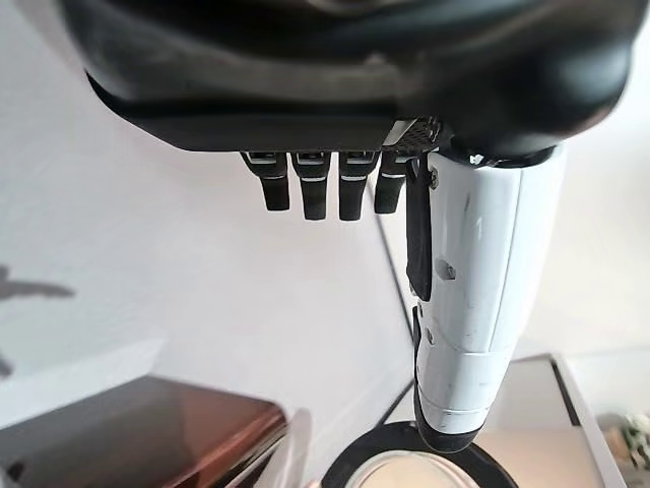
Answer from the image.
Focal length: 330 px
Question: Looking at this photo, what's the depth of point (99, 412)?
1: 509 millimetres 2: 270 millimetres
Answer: 1

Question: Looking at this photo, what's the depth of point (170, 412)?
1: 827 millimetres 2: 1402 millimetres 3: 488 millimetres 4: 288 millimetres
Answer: 3

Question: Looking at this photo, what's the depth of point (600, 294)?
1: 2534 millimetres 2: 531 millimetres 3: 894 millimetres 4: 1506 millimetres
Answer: 4

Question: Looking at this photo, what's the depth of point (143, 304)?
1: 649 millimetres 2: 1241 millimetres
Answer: 1

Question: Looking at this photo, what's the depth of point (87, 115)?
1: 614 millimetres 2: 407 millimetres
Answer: 1

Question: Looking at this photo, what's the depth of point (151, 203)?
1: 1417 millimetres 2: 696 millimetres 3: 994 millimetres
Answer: 2

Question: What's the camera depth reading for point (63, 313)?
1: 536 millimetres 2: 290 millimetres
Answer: 1

